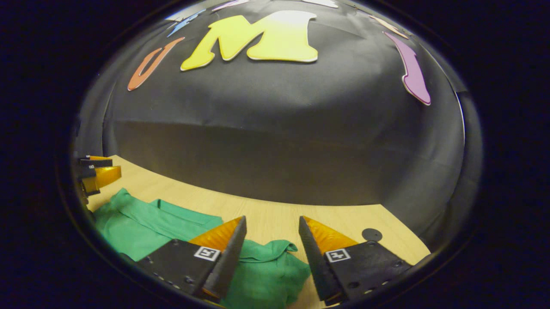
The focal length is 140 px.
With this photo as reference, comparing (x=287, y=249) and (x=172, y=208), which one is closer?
(x=287, y=249)

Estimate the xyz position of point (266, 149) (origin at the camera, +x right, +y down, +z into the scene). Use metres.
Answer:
(-0.017, -0.018, 0.238)

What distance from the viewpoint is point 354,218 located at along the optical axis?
9.88 inches

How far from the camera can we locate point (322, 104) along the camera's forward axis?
197 mm

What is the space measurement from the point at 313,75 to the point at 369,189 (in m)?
0.31

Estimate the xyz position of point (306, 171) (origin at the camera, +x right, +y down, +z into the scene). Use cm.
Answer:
(5.7, 2.8, 25.5)

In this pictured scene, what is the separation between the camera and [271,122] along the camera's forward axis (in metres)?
0.22

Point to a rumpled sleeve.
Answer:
[266,266]

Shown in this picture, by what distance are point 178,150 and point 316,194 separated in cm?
33.0

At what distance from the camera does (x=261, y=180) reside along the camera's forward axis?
27.3 centimetres

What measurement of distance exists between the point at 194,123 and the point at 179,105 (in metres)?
0.07

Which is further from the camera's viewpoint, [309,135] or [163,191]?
[163,191]

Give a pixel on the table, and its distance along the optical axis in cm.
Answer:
(275, 214), 25.8 cm

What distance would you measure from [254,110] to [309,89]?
99 mm

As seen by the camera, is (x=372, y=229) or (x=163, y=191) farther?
(x=163, y=191)

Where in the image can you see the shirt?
(142, 223)

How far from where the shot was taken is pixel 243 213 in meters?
0.25

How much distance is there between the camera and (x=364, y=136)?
0.693ft

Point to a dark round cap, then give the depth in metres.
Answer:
[371,234], 0.186 metres

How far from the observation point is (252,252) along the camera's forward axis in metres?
0.15

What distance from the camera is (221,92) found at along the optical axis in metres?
0.21
